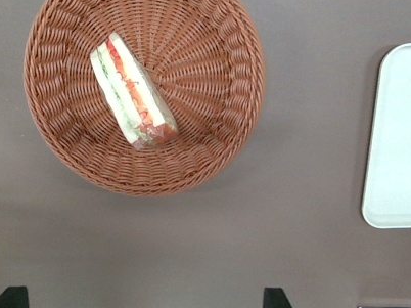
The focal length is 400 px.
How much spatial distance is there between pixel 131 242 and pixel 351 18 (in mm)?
439

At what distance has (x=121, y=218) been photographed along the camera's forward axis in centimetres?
58.8

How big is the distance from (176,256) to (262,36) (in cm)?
34.5

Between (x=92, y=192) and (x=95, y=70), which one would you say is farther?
(x=92, y=192)

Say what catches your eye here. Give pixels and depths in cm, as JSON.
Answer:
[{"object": "sandwich wedge", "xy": [134, 93], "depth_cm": 44.0}, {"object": "reddish-brown wicker basket", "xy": [70, 151], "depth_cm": 50.6}]

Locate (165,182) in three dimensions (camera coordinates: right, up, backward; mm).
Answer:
(-54, -38, -525)

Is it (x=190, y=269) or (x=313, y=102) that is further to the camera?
(x=190, y=269)

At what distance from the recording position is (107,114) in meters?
0.529

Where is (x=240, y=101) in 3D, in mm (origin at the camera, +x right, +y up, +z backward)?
(44, 66, -512)

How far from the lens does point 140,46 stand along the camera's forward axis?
1.661 feet

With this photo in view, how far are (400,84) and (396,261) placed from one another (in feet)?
0.911

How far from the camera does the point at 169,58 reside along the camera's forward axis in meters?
0.509

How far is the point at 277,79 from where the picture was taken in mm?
545

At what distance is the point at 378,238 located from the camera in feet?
2.046

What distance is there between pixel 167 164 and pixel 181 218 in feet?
0.323

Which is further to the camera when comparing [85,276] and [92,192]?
[85,276]

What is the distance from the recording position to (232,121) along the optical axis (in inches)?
20.44

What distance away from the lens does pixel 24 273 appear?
0.603 meters
